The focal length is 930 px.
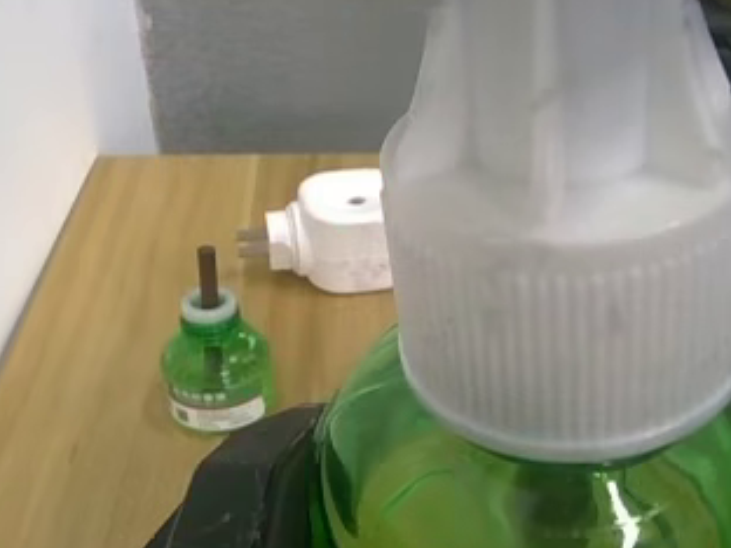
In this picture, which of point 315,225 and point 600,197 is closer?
point 600,197

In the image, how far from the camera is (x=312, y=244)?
41.4cm

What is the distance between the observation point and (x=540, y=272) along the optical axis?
0.057 m

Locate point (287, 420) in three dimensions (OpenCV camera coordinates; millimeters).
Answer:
(-7, 13, 85)

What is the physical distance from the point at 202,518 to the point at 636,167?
0.134 feet

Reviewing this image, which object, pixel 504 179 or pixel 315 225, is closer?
pixel 504 179

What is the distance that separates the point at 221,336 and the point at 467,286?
10.84 inches

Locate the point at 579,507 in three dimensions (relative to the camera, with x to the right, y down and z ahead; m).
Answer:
(0.015, 0.017, 0.065)

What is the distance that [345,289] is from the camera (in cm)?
42.8

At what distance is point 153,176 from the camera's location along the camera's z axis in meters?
0.587

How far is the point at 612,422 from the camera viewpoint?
2.38 inches

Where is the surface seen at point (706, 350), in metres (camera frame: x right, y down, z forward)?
(0.023, 0.005, 0.061)

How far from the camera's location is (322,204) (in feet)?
1.350

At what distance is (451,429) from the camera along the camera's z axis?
67mm

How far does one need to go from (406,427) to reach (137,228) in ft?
1.558

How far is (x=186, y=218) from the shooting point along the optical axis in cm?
53.7

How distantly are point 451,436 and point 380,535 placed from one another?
0.033 feet

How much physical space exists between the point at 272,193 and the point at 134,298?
13.2 cm

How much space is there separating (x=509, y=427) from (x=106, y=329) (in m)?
0.392

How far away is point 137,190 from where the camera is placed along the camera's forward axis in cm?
57.1

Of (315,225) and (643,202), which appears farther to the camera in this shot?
(315,225)
